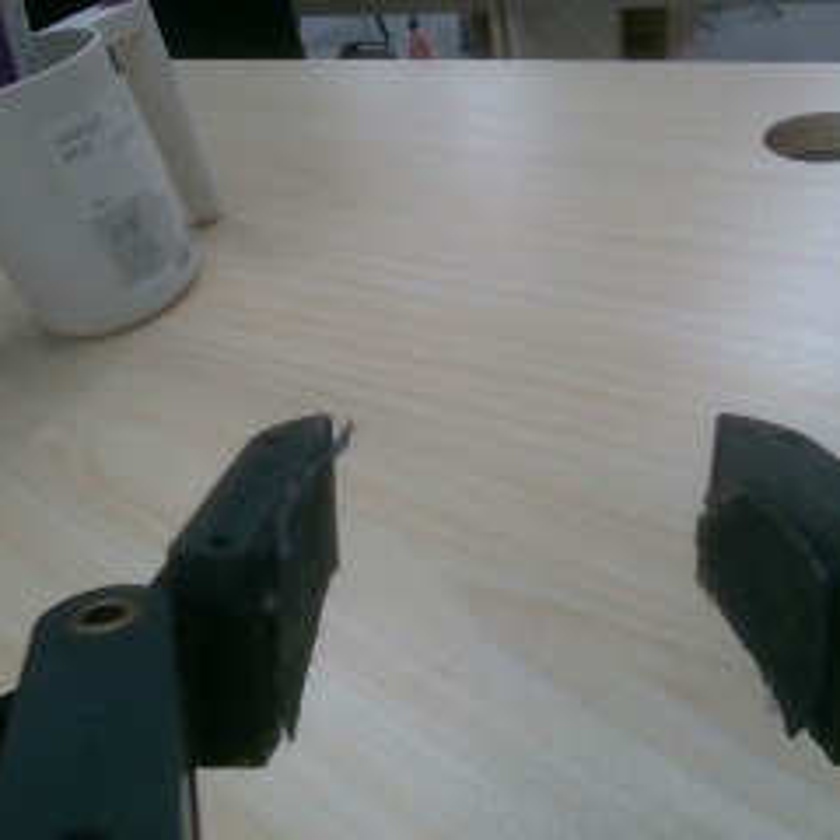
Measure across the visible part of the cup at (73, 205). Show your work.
True span ≈ 9.5 cm
Endpoints: (25, 80), (121, 328)
Span in pixels = √((121 - 25)² + (328 - 80)²) = 266 px
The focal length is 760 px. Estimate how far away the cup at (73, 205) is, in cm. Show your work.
Depth = focal length × true span / span in pixels = 760 × 9.5 / 266 = 27.1 cm
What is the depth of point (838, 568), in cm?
7.3
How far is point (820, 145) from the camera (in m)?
0.34
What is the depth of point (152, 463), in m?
0.24
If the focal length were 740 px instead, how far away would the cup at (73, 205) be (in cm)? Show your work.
Depth = focal length × true span / span in pixels = 740 × 9.5 / 266 = 26.4 cm
